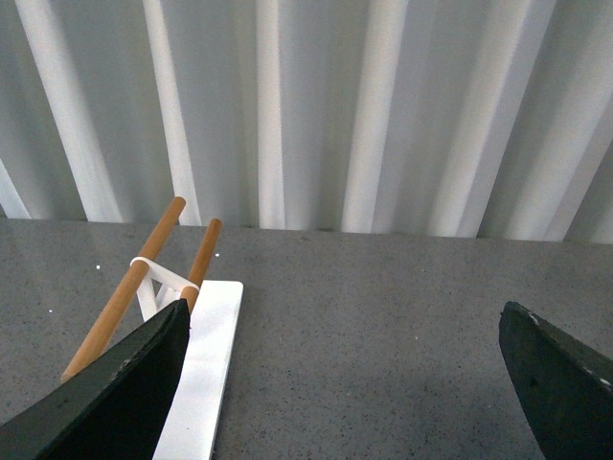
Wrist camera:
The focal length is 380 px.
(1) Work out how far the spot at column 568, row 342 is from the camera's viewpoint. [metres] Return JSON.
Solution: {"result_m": 0.081}
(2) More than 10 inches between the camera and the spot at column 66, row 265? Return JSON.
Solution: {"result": true}
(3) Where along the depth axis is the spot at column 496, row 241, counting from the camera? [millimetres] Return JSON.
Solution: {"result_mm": 679}
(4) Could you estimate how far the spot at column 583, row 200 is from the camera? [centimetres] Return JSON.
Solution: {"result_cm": 65.4}
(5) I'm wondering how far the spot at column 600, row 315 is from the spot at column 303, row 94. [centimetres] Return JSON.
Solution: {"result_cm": 51.1}
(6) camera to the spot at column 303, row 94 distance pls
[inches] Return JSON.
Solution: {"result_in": 21.4}
